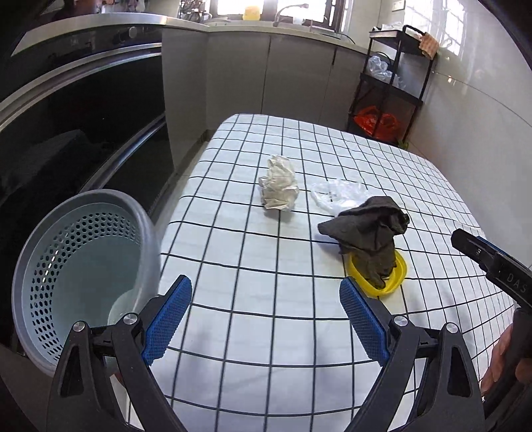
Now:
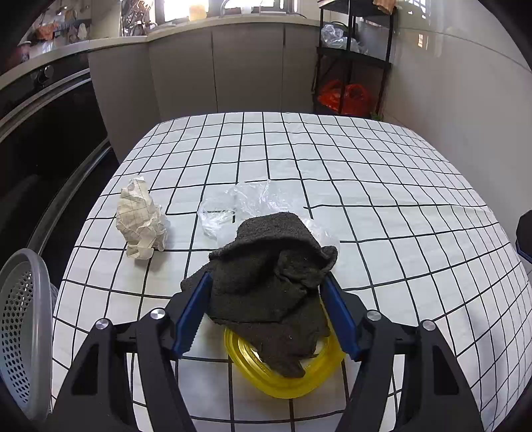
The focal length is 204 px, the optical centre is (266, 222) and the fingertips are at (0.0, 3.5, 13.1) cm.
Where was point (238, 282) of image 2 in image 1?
[366, 224]
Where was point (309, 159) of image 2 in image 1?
[367, 172]
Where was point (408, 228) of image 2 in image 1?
[426, 226]
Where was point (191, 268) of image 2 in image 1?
[313, 223]
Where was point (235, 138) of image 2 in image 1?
[312, 144]
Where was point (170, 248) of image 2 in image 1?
[293, 210]
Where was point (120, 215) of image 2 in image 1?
[275, 177]
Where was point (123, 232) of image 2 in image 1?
[271, 189]
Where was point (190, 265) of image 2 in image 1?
[311, 221]
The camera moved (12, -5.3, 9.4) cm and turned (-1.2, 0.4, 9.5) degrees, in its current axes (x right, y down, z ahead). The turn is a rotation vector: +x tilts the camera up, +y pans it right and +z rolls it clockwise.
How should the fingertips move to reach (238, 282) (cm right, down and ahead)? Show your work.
Match in image 1: (366, 224)
Lens distortion: too large to triangulate
Estimated depth ≈ 10.8 cm
Right of the camera = (x - centre x) · depth / focal length = (238 - 266) · 10.8 / 204 = -1.5 cm
Down from the camera = (y - centre y) · depth / focal length = (282 - 222) · 10.8 / 204 = 3.2 cm
From the fingertips = (right, down, depth) - fingertips = (-1.5, 3.2, 10.8) - (0.0, 3.5, 13.1) = (-1.5, -0.3, -2.3) cm
Is that point where the fingertips would close? yes
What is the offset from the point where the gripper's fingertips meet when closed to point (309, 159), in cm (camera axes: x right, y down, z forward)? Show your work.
Match in image 1: (367, 172)
Lens distortion: too large to triangulate
Estimated depth ≈ 27.3 cm
Right of the camera ≈ 6.0 cm
Down from the camera ≈ -8.9 cm
From the fingertips = (right, down, depth) - fingertips = (6.0, -8.9, 27.3) - (0.0, 3.5, 13.1) = (6.0, -12.4, 14.2) cm
Is that point where the fingertips would close? no
